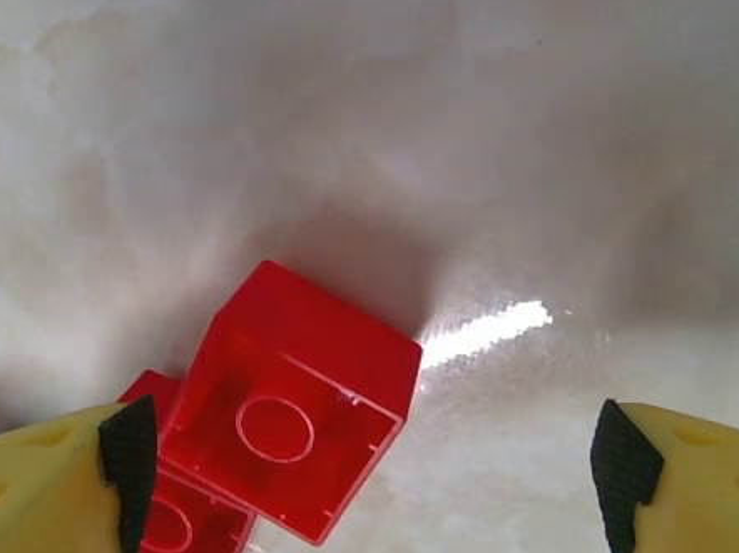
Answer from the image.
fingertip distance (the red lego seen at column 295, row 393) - 0.014 metres
